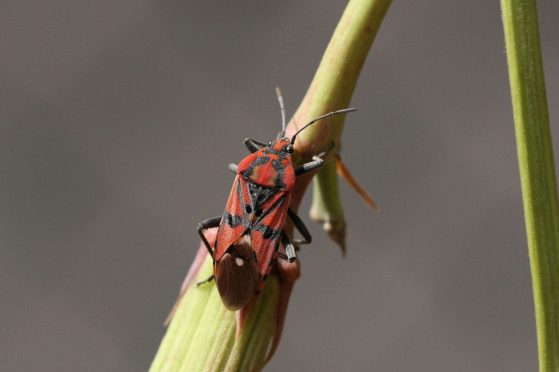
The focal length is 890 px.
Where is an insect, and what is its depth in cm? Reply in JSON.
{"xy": [257, 216], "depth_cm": 6.7}
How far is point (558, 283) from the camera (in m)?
0.05
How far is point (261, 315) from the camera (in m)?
0.05
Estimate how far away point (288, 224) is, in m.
0.06
